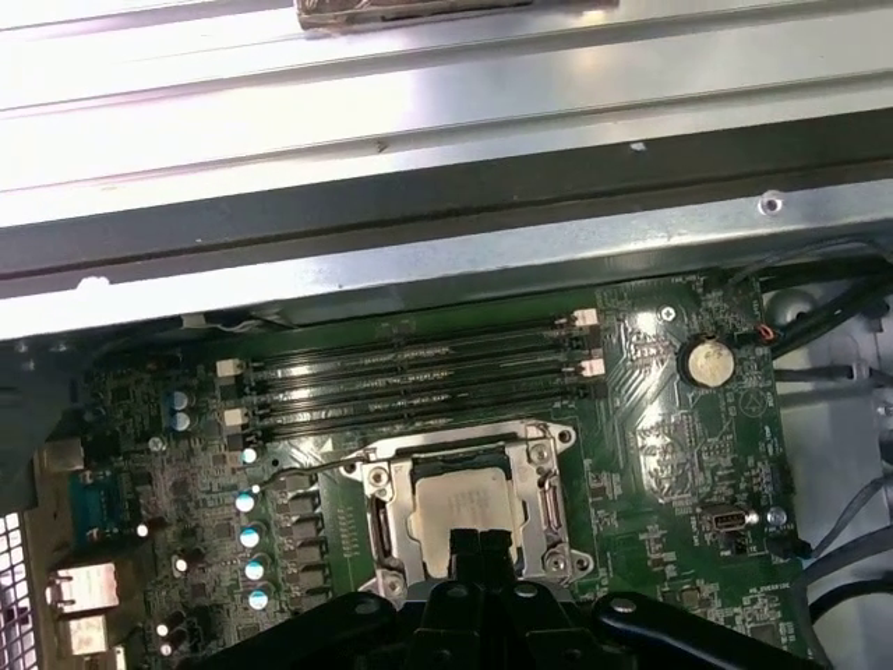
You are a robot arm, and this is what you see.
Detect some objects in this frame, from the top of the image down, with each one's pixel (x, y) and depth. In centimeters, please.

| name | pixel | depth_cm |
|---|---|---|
| black cable | [783, 277] | 25.7 |
| black cable | [812, 325] | 25.0 |
| black cable | [819, 373] | 25.7 |
| black cable | [881, 378] | 25.0 |
| green computer motherboard | [674, 479] | 24.1 |
| silver computer processor | [419, 487] | 23.2 |
| black cable | [869, 545] | 19.5 |
| black cable | [818, 609] | 24.4 |

